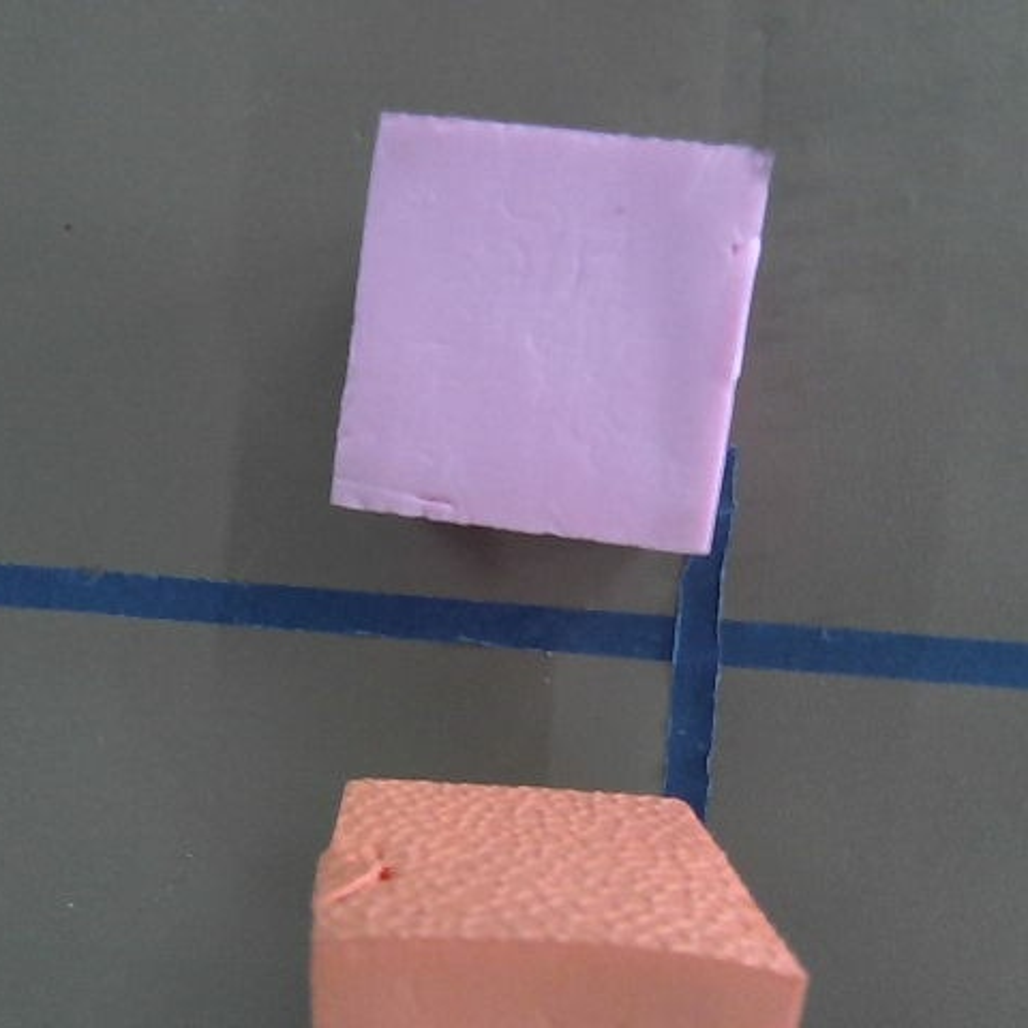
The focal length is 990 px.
the pink block at (545, 330) width, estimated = 56 mm
lens-to-orange block at (545, 898) distance = 117 mm
the orange block at (545, 898) distance from the pink block at (545, 330) = 76 mm
the pink block at (545, 330) observed depth = 142 mm
